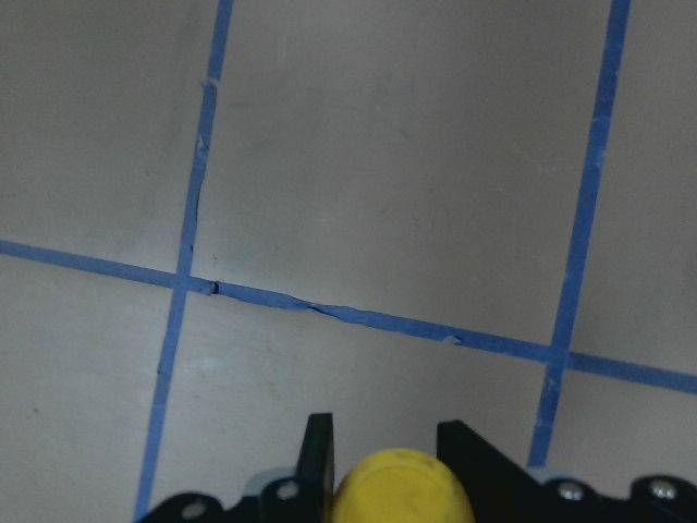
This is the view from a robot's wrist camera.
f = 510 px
does the spot at 477,80 exceed 39 centimeters in distance from the camera
Reply YES or NO.
NO
How far away does the spot at 511,319 sit from the point where this was shot? Answer in cm.
29.4
i need the depth for the spot at 156,77
Answer in cm.
33.7
How far away from the viewer does the spot at 371,165 sit? Answer in cm.
30.9
